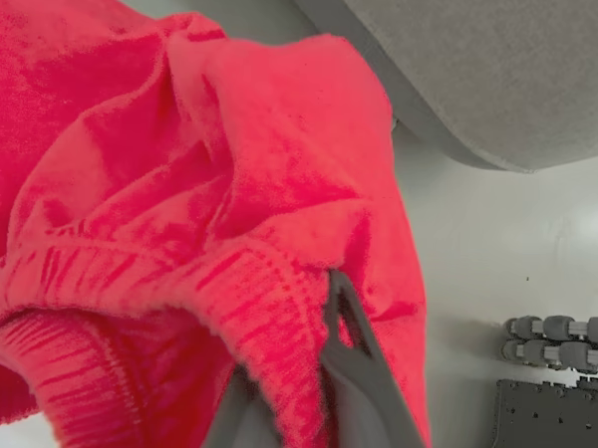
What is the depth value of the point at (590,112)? Maybe 11.7 inches.
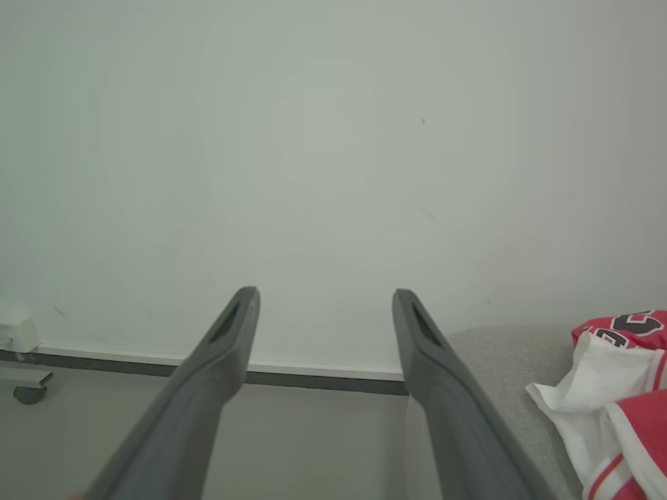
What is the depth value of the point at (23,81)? Maybe 25.7 inches.
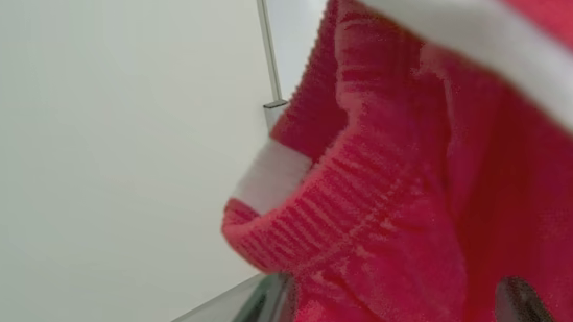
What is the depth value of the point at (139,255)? Maybe 31.2 inches.
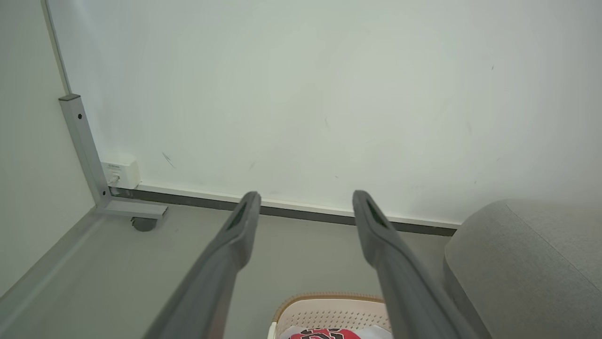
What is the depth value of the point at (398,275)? Maybe 2.6 inches.
